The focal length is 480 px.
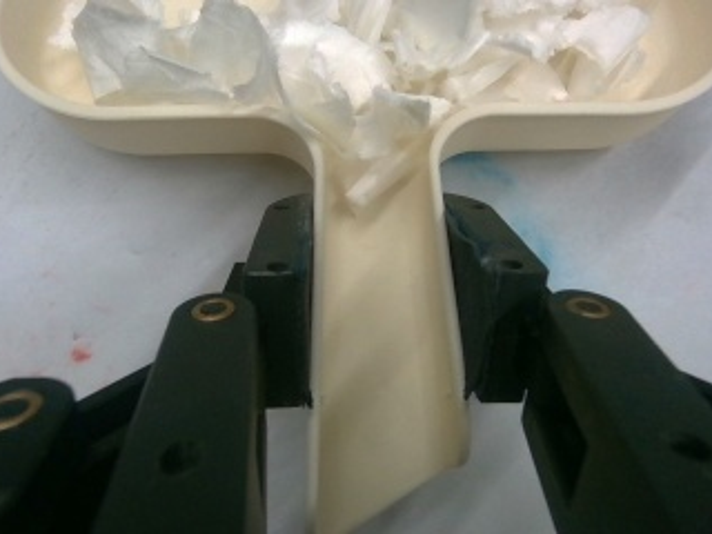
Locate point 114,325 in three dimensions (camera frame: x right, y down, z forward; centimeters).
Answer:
(-5.9, 1.4, 11.7)

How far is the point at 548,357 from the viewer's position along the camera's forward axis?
0.233 ft

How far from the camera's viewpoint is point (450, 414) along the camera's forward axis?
8.4 centimetres

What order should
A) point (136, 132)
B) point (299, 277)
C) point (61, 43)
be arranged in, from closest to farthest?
point (299, 277)
point (136, 132)
point (61, 43)

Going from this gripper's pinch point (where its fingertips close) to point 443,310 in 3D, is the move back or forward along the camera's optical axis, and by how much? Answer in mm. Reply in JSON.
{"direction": "back", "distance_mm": 18}

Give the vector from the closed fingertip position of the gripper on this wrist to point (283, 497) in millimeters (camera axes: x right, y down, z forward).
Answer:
(-20, 57, 2)

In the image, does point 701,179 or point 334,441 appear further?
point 701,179

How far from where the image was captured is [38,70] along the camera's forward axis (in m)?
0.110

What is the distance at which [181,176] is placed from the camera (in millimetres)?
127

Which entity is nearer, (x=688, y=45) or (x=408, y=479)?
(x=408, y=479)

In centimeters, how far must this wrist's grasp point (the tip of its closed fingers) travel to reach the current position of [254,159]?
4.4

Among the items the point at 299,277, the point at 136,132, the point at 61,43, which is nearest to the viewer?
the point at 299,277

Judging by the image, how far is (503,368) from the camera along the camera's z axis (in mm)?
79

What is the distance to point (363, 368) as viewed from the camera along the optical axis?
9.3 centimetres

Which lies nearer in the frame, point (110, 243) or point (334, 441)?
point (334, 441)

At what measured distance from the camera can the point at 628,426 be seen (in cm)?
5.2

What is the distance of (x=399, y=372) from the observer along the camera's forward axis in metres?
0.091

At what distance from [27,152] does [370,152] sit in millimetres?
96

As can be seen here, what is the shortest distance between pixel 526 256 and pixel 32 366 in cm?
11.4

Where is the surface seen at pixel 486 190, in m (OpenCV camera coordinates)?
(0.034, -0.020, 0.128)

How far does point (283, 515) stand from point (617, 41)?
0.129 metres

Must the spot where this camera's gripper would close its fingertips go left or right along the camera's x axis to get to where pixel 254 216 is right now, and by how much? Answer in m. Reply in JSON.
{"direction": "left", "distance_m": 0.030}

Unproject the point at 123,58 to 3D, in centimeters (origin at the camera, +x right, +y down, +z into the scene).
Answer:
(-5.0, -4.4, 10.2)

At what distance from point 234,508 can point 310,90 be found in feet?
0.254

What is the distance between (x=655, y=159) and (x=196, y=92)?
11.9 cm

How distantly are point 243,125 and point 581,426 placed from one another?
0.259ft

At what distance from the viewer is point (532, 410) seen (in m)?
0.076
